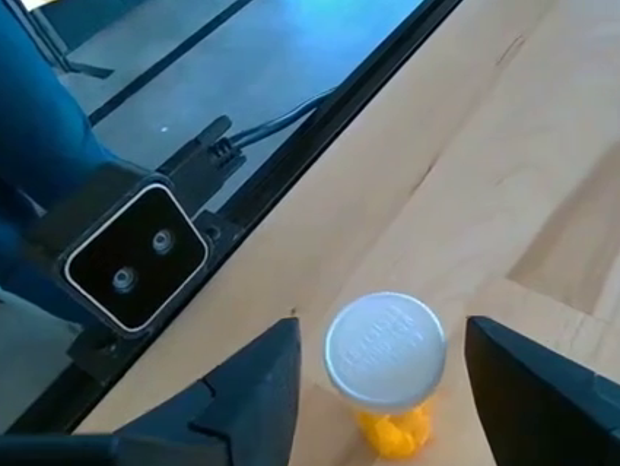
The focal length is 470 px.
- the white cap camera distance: 4.1 inches
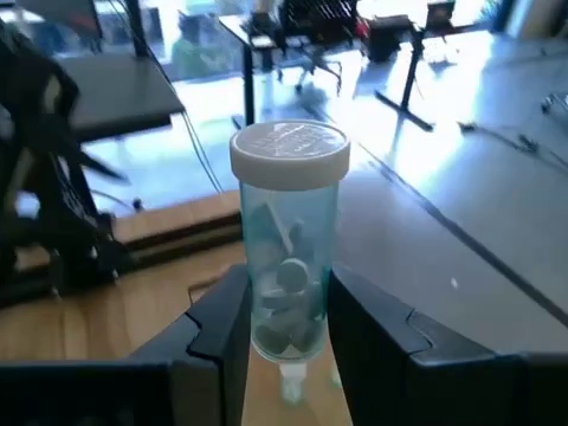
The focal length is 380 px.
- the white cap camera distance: 3.0 inches
